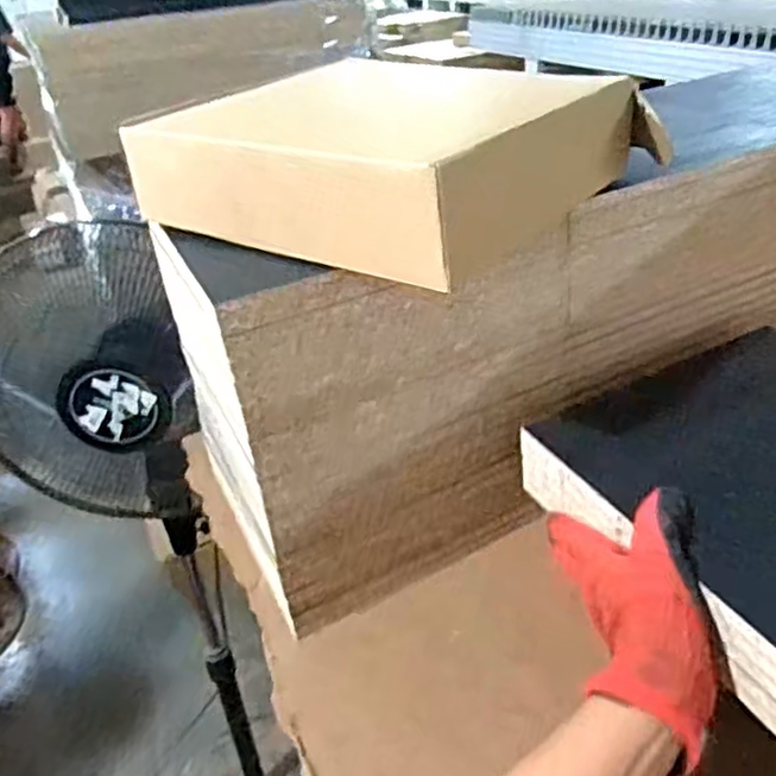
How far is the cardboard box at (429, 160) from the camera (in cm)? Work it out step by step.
Opposite edges: (137, 122), (669, 160)
Physical size ≈ 43.5 cm
Size in the image = √((669 - 137)² + (160 - 122)²) = 533 px
Focal length ≈ 770 px
Distance = focal length × physical size / size in the image = 770 × 43.5 / 533 = 62.8 cm
